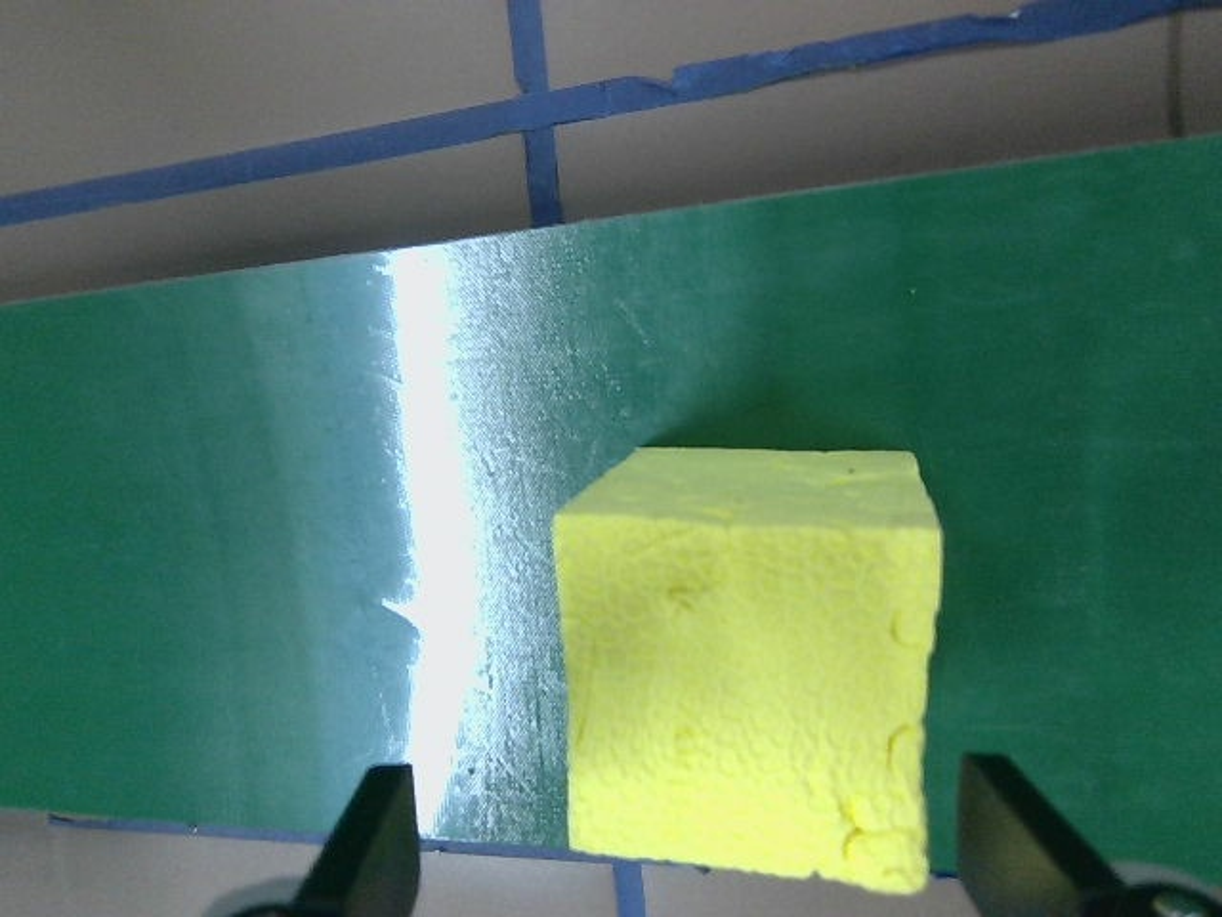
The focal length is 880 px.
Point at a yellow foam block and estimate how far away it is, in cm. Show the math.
Pixel: (749, 591)
Endpoints: (566, 665), (925, 673)
Size in pixels = sqrt((925 - 566)^2 + (673 - 665)^2) = 359 px
Real size ≈ 5.7 cm
Depth = focal length * real size / size in pixels = 880 * 5.7 / 359 = 14.0 cm
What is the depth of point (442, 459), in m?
0.208
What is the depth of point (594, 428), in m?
0.197
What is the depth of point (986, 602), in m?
0.184
